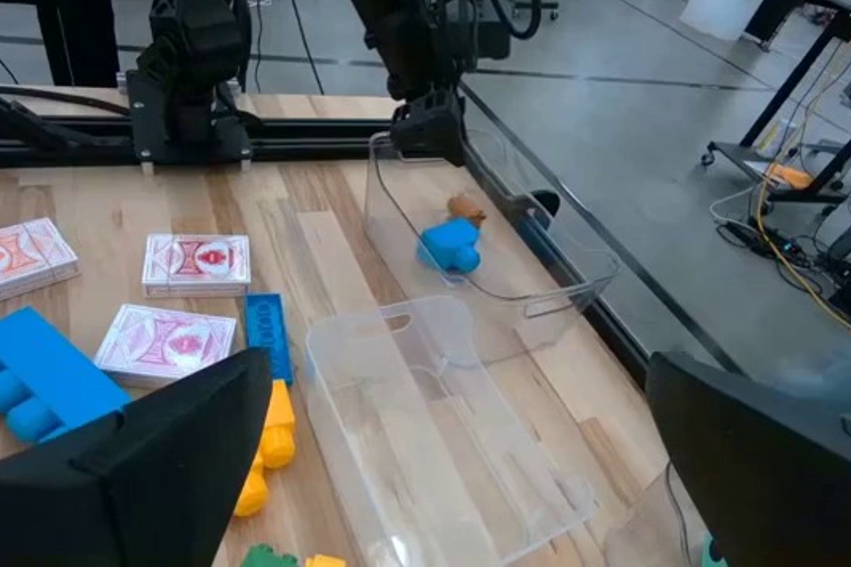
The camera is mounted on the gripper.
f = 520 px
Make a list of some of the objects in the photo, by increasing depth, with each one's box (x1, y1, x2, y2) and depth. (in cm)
- playing card box: [94, 305, 236, 388]; 40.4 cm
- clear plastic container: [305, 297, 594, 567]; 41.2 cm
- clear plastic container: [364, 134, 618, 364]; 43.1 cm
- blue toy block: [244, 294, 294, 385]; 45.0 cm
- playing card box: [142, 233, 251, 299]; 47.4 cm
- blue toy block: [422, 217, 481, 273]; 56.3 cm
- brown toy: [447, 193, 487, 228]; 62.8 cm

